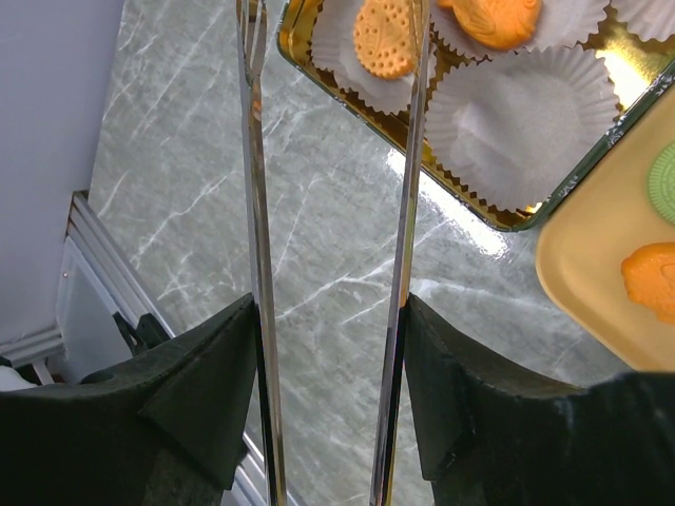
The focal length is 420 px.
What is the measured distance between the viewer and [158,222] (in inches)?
17.26

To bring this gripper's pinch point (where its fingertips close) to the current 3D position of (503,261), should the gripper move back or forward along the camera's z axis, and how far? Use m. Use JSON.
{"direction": "forward", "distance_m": 0.087}

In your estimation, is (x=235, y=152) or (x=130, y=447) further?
(x=235, y=152)

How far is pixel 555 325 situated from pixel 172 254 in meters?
0.366

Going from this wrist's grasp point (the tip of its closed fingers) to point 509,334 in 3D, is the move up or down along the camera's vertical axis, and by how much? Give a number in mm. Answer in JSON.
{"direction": "down", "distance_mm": 31}

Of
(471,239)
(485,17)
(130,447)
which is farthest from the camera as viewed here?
(471,239)

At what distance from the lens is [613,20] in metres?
0.165

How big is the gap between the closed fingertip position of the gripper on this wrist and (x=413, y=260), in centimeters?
13.0

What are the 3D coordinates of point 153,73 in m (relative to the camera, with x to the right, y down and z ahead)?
(-0.182, -0.168, 0.389)

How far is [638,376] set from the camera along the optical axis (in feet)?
0.109

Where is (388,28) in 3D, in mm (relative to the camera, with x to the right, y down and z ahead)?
(24, -121, 225)

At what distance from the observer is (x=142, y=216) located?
1.492 ft

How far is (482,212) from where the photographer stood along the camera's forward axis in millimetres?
190

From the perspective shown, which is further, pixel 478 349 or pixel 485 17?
pixel 485 17

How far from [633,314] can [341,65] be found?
7.98 inches

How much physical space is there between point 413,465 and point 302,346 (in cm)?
12.5

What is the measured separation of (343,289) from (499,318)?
0.373 feet

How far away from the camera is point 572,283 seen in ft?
0.699

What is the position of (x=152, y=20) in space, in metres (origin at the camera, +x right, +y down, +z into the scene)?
(-0.176, -0.210, 0.373)

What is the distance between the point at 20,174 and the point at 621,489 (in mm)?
590

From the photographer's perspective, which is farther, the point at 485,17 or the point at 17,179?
the point at 17,179

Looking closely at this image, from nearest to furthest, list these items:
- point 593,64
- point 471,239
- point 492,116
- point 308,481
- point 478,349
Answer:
point 478,349 → point 593,64 → point 492,116 → point 471,239 → point 308,481

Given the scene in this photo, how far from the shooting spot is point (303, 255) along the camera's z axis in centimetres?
32.5

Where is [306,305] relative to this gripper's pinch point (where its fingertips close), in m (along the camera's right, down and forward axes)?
(-0.026, 0.025, 0.186)

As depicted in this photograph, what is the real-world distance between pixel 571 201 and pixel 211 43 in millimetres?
296

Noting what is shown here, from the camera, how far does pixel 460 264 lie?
25.2 centimetres

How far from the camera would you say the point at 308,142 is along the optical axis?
299 millimetres
